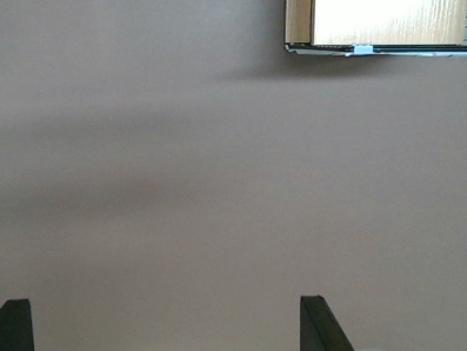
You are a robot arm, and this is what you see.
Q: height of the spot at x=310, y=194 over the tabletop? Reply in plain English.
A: The spot at x=310, y=194 is 0.0 centimeters above the tabletop.
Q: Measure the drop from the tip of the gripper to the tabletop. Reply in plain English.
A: The fingertips are 47.7 centimeters off the tabletop.
